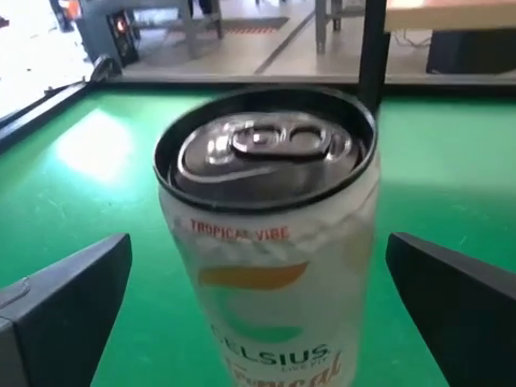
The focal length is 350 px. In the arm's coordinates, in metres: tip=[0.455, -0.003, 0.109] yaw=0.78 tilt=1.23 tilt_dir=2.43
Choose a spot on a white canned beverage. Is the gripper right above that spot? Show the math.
White canned beverage: pixel (269, 247)
Spot straight below the gripper: (270, 252)
Offset right in the image ≈ 0.002 m
Offset up in the image ≈ -0.018 m
Image right, in the arm's axes = (cos(yaw), sin(yaw)) = (cos(0.78), sin(0.78)) = (0.711, 0.703)
Image up, in the arm's axes = (-sin(yaw), cos(yaw)) = (-0.703, 0.711)
Move = offset right · image right + offset up · image up = 0.002 · (0.711, 0.703) + (-0.018) · (-0.703, 0.711) = (0.014, -0.011) m
Target = tip + move = (0.455, -0.003) + (0.014, -0.011) = (0.469, -0.014) m
Distance to move = √(0.014² + (-0.011)²) = 0.018 m
Lined up (within 0.02 m)? 0.018 < 0.02, so yes
